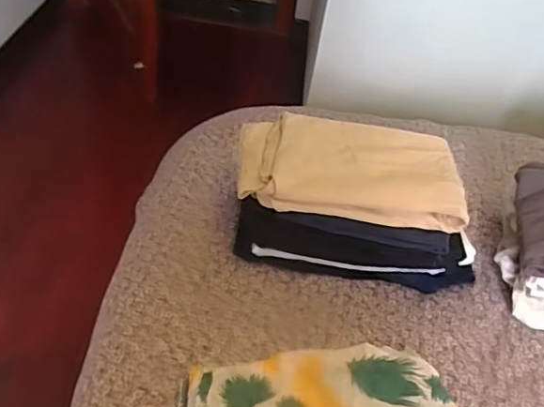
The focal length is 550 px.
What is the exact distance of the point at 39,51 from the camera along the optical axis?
6.297ft

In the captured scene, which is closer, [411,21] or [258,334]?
[258,334]

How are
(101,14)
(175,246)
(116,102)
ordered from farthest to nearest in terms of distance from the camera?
(101,14) → (116,102) → (175,246)

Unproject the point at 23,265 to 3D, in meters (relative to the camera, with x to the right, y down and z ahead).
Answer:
(-0.547, 0.138, 1.235)

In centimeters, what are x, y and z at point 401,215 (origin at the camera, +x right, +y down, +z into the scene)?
(15.4, 1.4, 65.2)

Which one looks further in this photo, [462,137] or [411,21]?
[411,21]

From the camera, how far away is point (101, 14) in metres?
2.063

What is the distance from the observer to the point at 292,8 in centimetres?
214.7

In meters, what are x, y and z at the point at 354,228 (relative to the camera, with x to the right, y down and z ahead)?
(0.100, 0.030, 0.667)

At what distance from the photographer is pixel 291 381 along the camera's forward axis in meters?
0.578

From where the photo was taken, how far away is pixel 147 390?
586 mm

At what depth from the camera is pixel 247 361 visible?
0.607 meters

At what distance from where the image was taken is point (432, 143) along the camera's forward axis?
2.415 ft

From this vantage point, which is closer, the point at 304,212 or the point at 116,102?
the point at 304,212

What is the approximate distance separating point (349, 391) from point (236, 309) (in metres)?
0.168

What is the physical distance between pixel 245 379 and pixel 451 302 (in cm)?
29.3

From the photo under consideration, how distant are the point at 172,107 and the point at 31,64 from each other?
516mm

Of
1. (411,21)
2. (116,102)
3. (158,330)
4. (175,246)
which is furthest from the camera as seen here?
(116,102)

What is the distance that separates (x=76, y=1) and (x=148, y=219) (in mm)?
1681

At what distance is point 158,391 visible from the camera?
1.923 ft

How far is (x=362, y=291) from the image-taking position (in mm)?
712

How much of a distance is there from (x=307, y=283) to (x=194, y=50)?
48.45 inches

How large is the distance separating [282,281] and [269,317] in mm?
62
